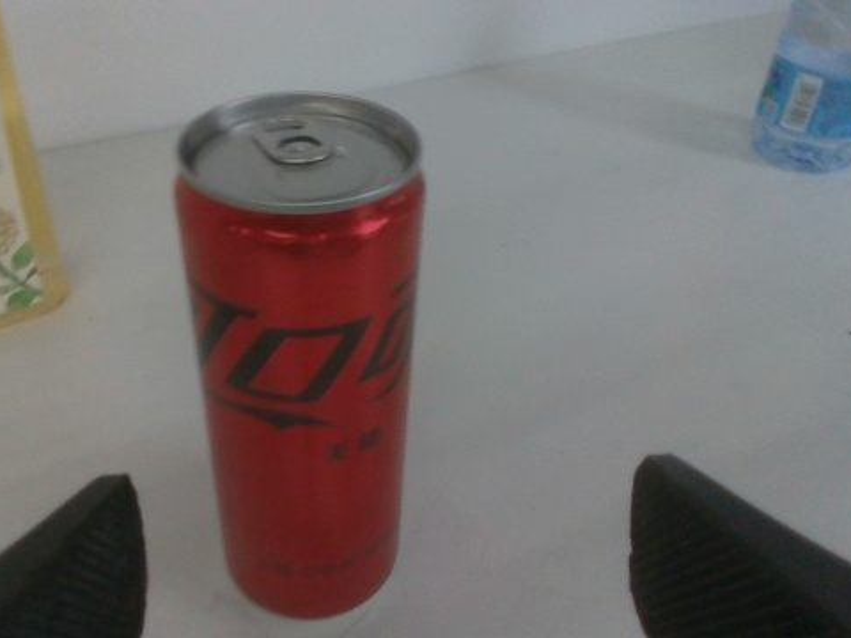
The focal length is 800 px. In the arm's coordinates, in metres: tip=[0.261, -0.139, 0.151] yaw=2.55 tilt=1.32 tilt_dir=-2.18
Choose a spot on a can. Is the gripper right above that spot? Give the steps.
Can: at (298, 357)
Going straight down, the gripper lands: below the image
Gap right in the image ~ -0.017 m
Gap up in the image ~ 0.063 m
Image right, in the arm's axes = (cos(yaw), sin(yaw)) = (cos(2.55), sin(2.55)) = (-0.830, 0.558)
Image up, in the arm's axes = (-sin(yaw), cos(yaw)) = (-0.558, -0.830)
Move = gap right * image right + gap up * image up = -0.017 * (-0.830, 0.558) + 0.063 * (-0.558, -0.830) = (-0.021, -0.062) m
Target = tip + move = (0.261, -0.139) + (-0.021, -0.062) = (0.240, -0.201) m
Distance to move = sqrt((-0.021)**2 + (-0.062)**2) = 0.065 m
Lined up (within 0.02 m)? 0.065 >= 0.02, so no
